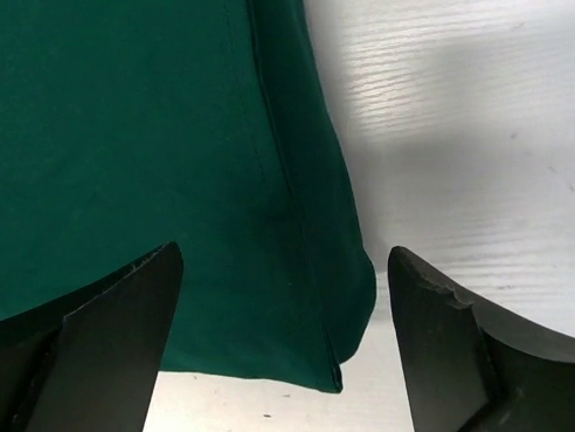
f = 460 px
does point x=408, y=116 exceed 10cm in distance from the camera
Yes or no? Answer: yes
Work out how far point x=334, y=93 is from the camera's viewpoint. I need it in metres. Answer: roughly 0.222m
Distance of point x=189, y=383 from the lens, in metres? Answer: roughly 0.300m
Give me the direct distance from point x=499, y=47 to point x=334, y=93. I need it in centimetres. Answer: roughly 7.6cm
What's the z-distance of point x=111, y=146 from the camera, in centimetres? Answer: roughly 19.5cm
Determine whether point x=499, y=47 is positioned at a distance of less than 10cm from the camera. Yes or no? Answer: no
